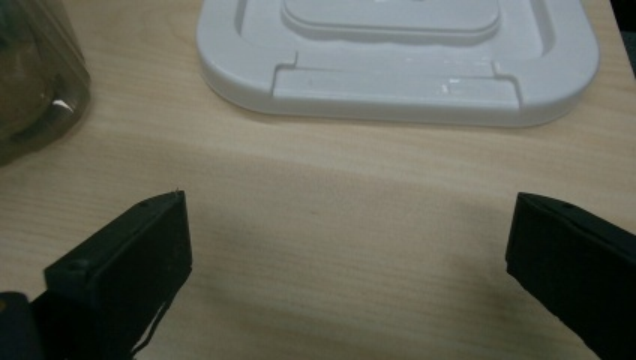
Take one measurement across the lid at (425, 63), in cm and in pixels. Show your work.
Actual span: about 15.5 cm
Edges: (203, 63), (597, 63)
Span in pixels = 597 - 203 = 394 px
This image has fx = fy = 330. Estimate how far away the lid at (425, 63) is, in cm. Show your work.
Depth = focal length * actual span / span in pixels = 330 * 15.5 / 394 = 13.0 cm
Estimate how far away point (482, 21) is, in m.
0.140
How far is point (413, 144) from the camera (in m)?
0.126
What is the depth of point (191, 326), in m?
0.097
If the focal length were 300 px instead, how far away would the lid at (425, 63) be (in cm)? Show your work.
Depth = focal length * actual span / span in pixels = 300 * 15.5 / 394 = 11.8 cm
